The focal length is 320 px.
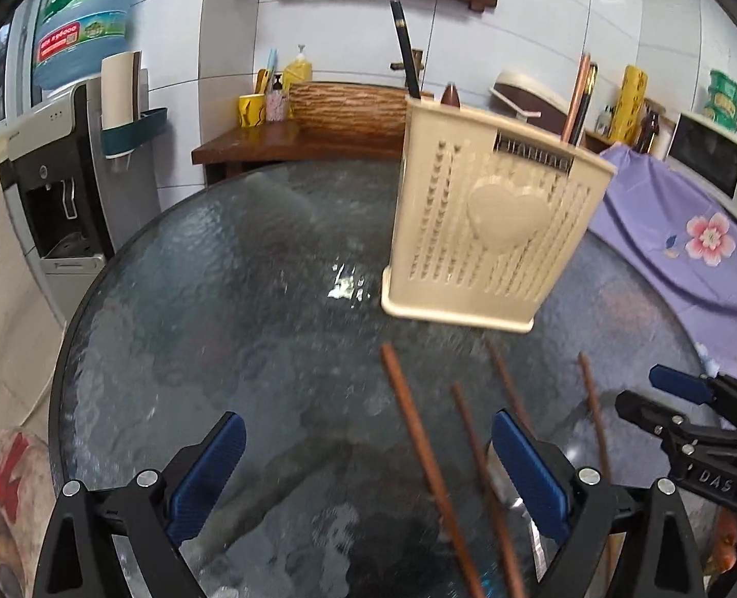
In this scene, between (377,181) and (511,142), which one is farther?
(377,181)

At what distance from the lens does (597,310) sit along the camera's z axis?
29.3 cm

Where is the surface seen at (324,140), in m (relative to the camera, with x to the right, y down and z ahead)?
(-0.106, -0.383, 0.684)

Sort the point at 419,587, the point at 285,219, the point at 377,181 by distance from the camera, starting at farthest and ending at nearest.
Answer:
the point at 377,181
the point at 285,219
the point at 419,587

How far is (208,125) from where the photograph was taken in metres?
0.669

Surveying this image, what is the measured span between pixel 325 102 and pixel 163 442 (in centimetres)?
71.0

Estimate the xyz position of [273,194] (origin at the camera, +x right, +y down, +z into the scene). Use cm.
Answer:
(-13.2, -14.8, 40.9)

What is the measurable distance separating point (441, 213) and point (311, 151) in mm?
559

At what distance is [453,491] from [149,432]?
18.3cm

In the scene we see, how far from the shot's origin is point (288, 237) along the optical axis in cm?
32.1

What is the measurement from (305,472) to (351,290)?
0.156m

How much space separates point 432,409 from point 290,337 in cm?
11.0

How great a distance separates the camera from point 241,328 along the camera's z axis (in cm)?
21.9

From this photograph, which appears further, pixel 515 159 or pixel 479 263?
pixel 479 263

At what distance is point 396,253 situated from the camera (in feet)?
0.705

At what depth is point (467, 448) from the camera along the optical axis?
165 millimetres

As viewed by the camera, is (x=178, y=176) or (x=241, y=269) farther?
(x=178, y=176)

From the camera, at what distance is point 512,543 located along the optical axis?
4.56 inches

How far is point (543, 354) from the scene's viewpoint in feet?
0.757

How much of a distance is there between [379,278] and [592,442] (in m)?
0.225

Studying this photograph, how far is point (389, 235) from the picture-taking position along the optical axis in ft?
1.138

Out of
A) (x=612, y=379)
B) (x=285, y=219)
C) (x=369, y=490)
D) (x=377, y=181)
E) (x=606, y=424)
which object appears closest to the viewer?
(x=369, y=490)

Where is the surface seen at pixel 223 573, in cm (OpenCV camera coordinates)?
(-7.1, 13.0, 9.5)
